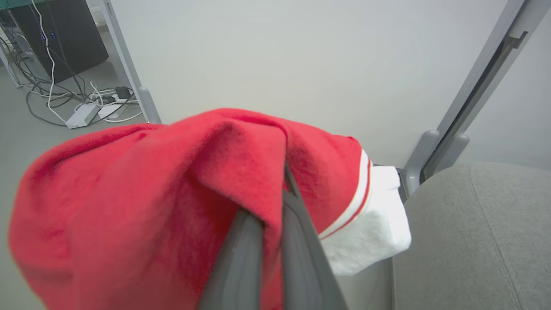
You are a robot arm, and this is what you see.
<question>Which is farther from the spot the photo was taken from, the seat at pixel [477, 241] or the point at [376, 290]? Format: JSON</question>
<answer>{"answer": "point at [376, 290]"}</answer>
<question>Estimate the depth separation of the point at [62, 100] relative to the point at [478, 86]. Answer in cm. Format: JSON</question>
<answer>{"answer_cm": 67.6}</answer>
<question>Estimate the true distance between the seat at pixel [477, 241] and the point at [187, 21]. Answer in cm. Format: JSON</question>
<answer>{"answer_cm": 74.1}</answer>
